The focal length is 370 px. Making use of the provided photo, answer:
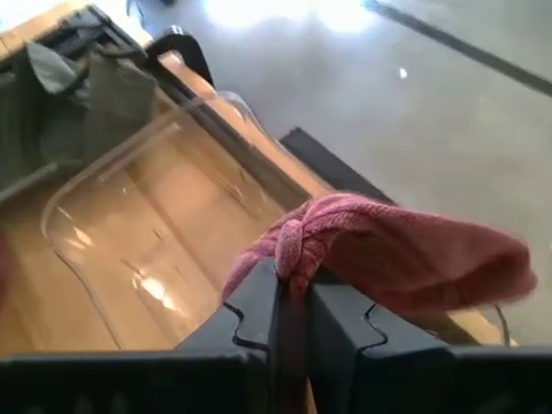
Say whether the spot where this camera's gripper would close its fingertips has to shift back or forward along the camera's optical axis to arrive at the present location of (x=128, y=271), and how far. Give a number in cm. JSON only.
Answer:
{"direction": "forward", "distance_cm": 22.1}

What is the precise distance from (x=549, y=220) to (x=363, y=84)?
0.853m

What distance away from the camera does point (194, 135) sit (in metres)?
0.407

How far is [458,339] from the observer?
0.854 feet

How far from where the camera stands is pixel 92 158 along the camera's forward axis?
1.131 ft

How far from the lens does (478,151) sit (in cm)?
139.2

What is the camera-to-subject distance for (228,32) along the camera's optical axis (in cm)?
192.3

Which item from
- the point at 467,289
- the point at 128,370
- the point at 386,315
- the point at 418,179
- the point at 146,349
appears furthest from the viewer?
the point at 418,179

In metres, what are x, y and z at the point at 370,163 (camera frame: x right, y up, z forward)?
(0.353, 0.161, 1.420)

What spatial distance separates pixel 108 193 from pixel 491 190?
4.265 ft

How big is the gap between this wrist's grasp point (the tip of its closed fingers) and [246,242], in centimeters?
22.5

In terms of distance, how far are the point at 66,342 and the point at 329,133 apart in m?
1.335

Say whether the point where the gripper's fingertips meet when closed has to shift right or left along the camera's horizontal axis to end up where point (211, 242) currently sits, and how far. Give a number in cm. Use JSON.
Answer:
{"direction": "left", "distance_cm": 6.4}

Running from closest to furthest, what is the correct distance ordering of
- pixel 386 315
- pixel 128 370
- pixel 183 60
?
pixel 128 370, pixel 386 315, pixel 183 60

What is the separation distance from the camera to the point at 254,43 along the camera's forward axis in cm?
185.5

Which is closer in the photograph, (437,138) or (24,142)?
(24,142)

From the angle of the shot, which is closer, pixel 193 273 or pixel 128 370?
pixel 128 370

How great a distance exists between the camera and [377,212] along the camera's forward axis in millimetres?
109

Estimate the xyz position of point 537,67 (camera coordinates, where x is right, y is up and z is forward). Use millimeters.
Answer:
(1047, 561, 1543)

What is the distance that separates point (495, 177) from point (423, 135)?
0.953 feet

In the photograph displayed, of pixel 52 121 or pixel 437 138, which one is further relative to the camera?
pixel 437 138

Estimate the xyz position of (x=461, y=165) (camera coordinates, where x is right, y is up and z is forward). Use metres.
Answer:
(0.664, 0.151, 1.370)

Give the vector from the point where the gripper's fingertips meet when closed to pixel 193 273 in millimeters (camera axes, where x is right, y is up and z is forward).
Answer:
(-77, -39, 213)

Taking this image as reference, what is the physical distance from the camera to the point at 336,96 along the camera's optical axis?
5.287ft

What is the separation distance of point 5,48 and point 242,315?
65.7cm

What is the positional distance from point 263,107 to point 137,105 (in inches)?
51.78

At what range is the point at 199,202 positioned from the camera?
0.360m
